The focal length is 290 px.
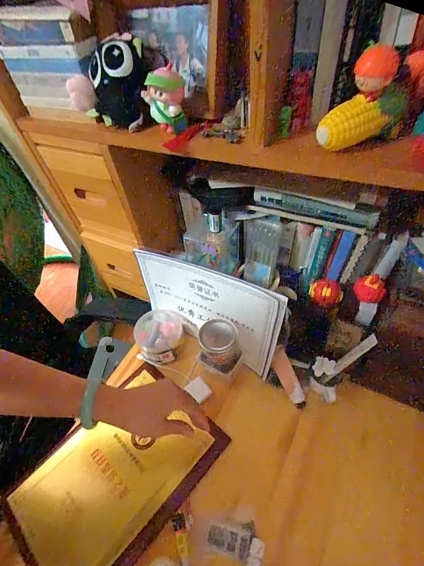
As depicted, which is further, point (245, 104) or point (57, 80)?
point (57, 80)

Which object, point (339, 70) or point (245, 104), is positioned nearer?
point (339, 70)

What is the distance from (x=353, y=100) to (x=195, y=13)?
7.74 inches

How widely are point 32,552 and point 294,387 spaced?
48.2cm

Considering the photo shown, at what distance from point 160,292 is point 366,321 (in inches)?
15.84

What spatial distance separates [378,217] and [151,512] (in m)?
0.583

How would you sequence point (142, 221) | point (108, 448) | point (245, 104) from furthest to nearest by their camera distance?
point (142, 221)
point (108, 448)
point (245, 104)

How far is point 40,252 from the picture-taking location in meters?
1.225

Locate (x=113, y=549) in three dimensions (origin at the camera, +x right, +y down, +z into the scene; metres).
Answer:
(-0.146, 0.392, 0.411)

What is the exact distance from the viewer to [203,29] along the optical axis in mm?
379

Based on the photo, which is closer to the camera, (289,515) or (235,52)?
(235,52)

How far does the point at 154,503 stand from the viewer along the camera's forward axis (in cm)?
44.6

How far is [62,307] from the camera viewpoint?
6.196ft

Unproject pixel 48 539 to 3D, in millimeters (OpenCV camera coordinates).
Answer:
(-251, 393, 426)

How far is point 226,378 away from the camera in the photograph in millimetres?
571

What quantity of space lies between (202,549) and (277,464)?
16.8 cm

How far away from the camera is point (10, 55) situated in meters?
0.460

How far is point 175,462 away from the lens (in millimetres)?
479

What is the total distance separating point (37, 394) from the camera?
367 millimetres

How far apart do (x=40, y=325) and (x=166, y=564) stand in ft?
2.447

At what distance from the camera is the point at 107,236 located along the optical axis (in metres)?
0.645

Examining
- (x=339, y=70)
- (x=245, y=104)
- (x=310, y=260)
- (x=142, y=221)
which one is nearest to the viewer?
(x=339, y=70)

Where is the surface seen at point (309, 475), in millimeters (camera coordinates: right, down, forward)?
(161, 318, 474)
